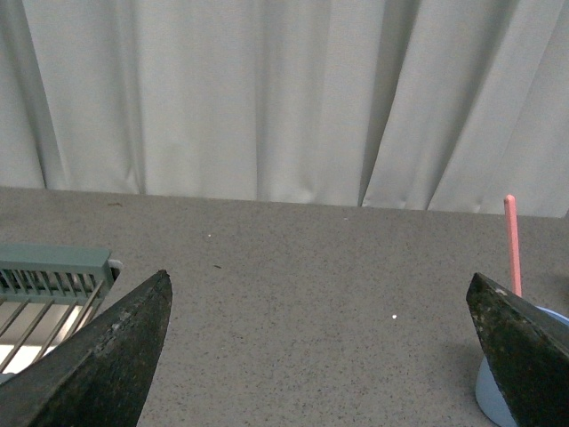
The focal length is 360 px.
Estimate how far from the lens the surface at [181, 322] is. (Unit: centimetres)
42.8 cm from the camera.
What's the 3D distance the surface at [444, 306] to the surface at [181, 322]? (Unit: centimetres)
Estimated: 34.3 cm.
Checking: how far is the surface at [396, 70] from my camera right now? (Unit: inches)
That's 21.8 in.
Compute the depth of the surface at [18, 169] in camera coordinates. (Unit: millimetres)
Its depth is about 645 mm.
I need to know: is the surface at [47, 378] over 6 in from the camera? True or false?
False
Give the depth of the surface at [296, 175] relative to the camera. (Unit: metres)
Close to 0.647 m.
